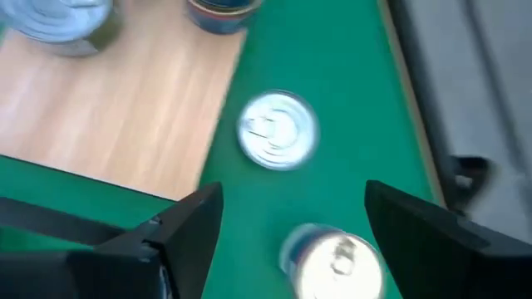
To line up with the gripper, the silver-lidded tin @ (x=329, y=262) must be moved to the left in this image.
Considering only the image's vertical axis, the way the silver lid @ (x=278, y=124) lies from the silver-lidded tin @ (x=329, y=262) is up.
